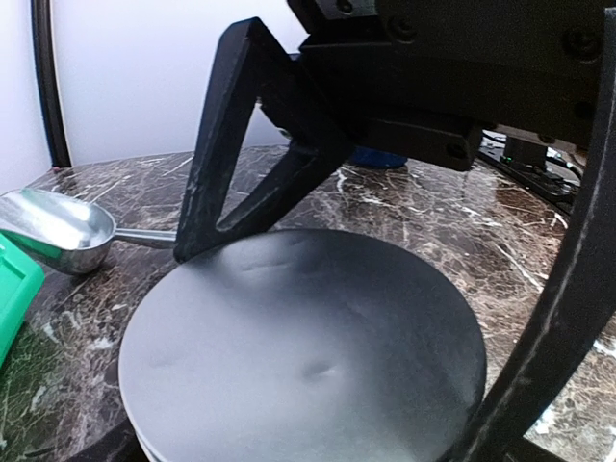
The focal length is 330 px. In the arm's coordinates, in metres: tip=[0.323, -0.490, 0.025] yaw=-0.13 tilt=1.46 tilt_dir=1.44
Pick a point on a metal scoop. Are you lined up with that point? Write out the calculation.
Metal scoop: pixel (64, 231)
Going straight down, the gripper lands at: (308, 406)
Error right in the picture ≈ -0.167 m
Error up in the picture ≈ 0.111 m
Picture right, in the arm's axes = (cos(yaw), sin(yaw)) = (cos(-0.13), sin(-0.13)) = (0.992, -0.130)
Picture up, in the arm's axes = (-sin(yaw), cos(yaw)) = (0.130, 0.992)
Move = error right * picture right + error up * picture up = -0.167 * (0.992, -0.130) + 0.111 * (0.130, 0.992) = (-0.151, 0.132) m
Goal = tip + move = (0.323, -0.490) + (-0.151, 0.132) = (0.172, -0.358) m
Distance to move = sqrt((-0.151)^2 + 0.132^2) = 0.201 m
Lined up (within 0.02 m)? 0.201 >= 0.02, so no
